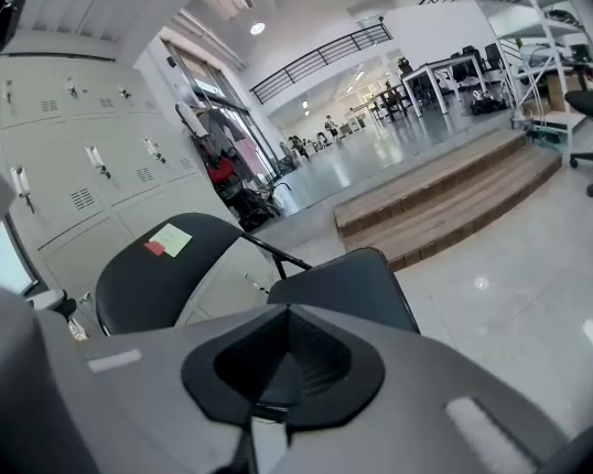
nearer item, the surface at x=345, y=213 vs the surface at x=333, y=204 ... surface at x=345, y=213
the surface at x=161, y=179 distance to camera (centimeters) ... 59
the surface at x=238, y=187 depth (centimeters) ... 143
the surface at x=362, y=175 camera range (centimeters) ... 129
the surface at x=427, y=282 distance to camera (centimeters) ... 65
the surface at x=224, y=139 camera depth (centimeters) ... 141
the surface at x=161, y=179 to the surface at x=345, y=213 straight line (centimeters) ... 110
